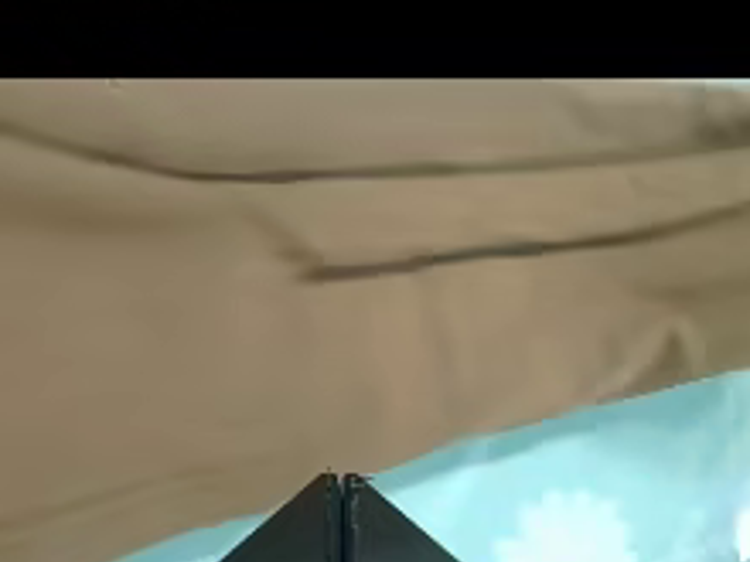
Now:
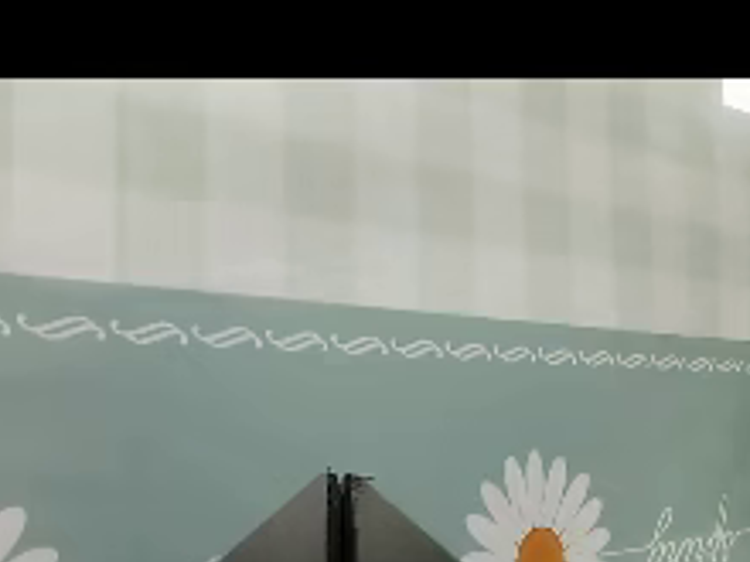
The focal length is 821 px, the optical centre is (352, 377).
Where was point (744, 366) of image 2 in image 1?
out of view
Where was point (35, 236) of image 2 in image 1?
out of view
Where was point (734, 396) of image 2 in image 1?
out of view
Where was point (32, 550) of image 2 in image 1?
out of view
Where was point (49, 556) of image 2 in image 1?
out of view
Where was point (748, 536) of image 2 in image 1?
out of view
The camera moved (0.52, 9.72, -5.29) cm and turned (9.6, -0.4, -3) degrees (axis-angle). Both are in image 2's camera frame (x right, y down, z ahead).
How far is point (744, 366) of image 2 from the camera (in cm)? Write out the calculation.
Same point in image 1: out of view, so can't triangulate
Estimated depth ≈ 57.9 cm
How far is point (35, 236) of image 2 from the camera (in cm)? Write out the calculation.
Same point in image 1: out of view, so can't triangulate
Estimated depth ≈ 30.6 cm
